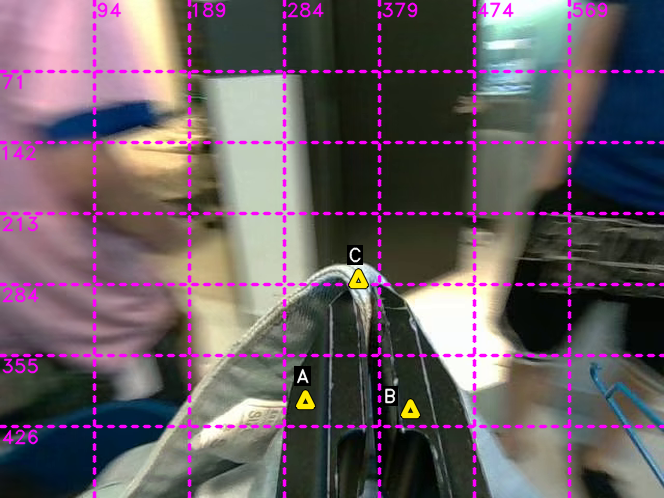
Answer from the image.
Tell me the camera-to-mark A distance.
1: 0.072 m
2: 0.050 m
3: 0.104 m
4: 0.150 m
1
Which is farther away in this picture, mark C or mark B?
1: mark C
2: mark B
1
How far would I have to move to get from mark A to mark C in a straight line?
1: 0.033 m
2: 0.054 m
1
